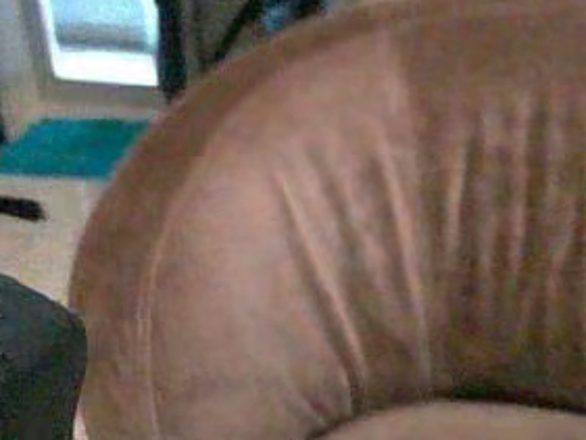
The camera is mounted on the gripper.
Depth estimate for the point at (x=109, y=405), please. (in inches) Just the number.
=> 25.6
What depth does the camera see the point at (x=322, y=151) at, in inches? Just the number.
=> 28.1
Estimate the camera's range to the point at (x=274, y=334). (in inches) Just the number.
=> 27.4
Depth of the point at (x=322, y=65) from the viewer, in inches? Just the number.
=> 29.0
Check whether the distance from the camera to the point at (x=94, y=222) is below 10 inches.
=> no
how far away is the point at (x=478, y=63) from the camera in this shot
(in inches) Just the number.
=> 29.1
